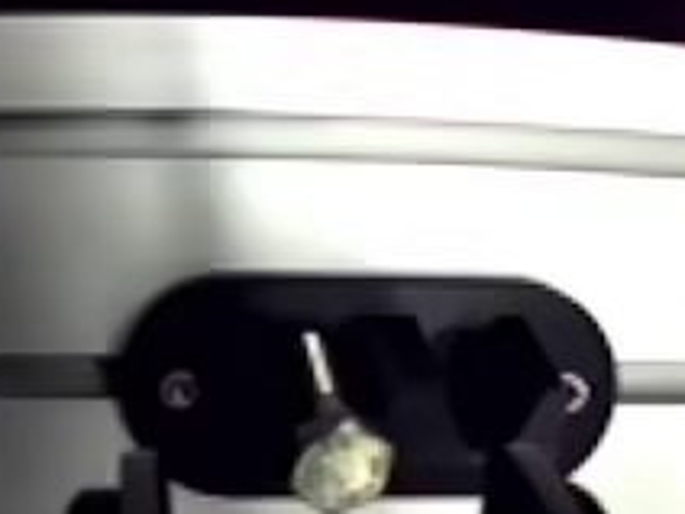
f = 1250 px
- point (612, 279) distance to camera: 10.5 in
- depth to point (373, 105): 9.9 in
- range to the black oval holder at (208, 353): 9.6 in
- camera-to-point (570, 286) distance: 10.4 in
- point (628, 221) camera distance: 10.4 in
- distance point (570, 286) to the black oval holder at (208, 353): 3.1 in
